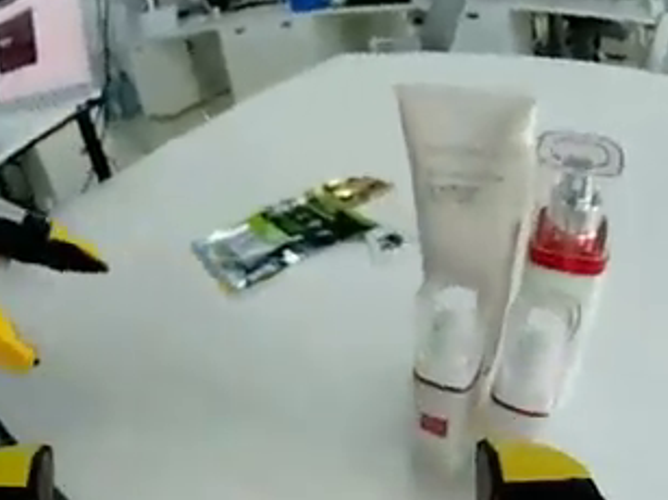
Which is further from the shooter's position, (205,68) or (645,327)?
(205,68)

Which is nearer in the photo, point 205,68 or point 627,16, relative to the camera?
point 627,16

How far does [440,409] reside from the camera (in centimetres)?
19.7

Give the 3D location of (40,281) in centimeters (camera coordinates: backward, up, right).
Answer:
(-46.2, -3.8, -34.2)

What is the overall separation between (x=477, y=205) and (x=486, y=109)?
4.3cm

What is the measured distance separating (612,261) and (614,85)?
615mm

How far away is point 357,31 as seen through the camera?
2712 mm

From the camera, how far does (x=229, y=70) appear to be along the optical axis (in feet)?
9.879

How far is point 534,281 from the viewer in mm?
191

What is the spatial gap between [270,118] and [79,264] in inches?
24.05

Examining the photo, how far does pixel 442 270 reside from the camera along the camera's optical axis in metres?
0.223

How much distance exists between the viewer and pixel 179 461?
259 mm

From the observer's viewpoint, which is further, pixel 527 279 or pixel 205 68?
pixel 205 68

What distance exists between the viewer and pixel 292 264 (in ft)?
1.383

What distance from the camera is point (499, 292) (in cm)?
21.6

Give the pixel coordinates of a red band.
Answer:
[571,244]

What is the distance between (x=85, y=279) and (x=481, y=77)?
81.9 cm

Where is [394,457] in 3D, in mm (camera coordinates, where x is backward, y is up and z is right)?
(-248, -120, 38)
